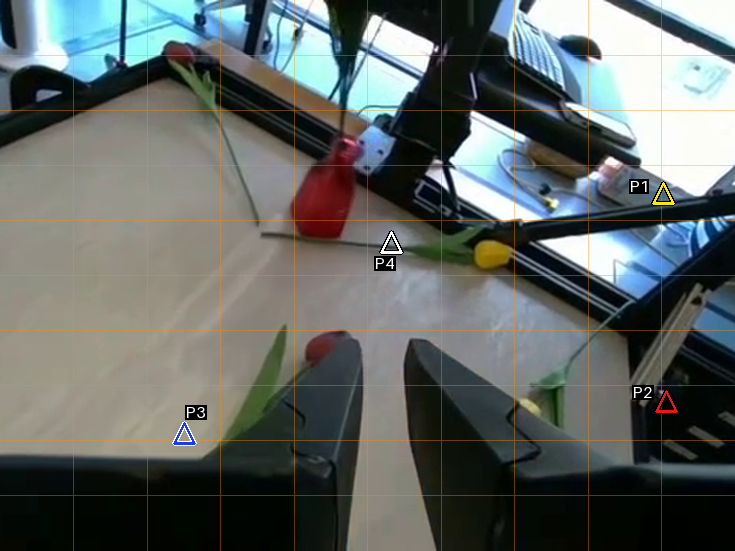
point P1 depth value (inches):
127.2
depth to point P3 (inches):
14.2
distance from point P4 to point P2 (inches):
17.5
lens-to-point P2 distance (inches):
27.9
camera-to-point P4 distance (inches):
24.6
